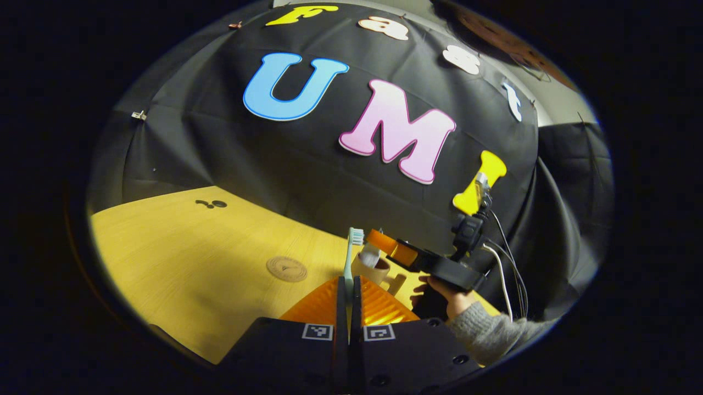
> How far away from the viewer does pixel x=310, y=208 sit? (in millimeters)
605 mm
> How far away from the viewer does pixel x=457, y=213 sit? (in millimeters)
637 mm
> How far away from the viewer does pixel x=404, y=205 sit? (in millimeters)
609 mm
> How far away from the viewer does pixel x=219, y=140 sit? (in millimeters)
470 mm
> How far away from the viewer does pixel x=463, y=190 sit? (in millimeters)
604 mm
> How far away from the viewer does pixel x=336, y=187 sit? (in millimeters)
575 mm
